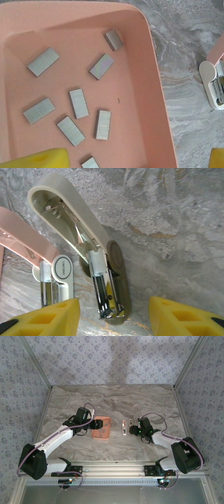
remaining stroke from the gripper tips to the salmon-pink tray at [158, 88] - 0.11 meters
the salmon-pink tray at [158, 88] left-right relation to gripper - right
